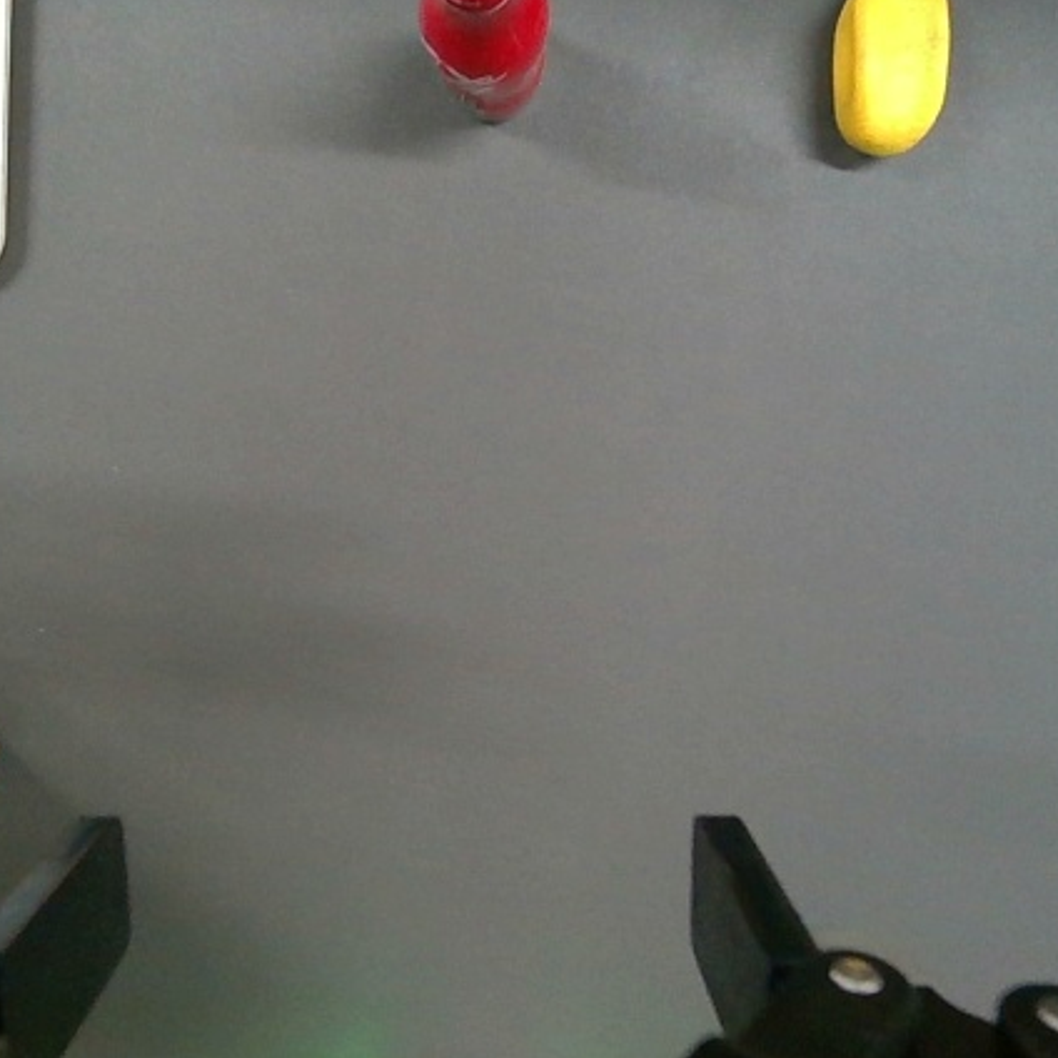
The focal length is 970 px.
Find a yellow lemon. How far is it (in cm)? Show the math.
Location: (892, 31)
Edges: (834, 54), (946, 54)
Apparent span = 946 - 834 = 112 px
Real span ≈ 4.8 cm
Distance = focal length * real span / apparent span = 970 * 4.8 / 112 = 41.6 cm
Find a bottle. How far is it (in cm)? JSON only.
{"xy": [482, 3], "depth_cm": 32.0}
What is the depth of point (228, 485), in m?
0.543
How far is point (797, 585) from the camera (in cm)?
53.9
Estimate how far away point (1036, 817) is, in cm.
56.5
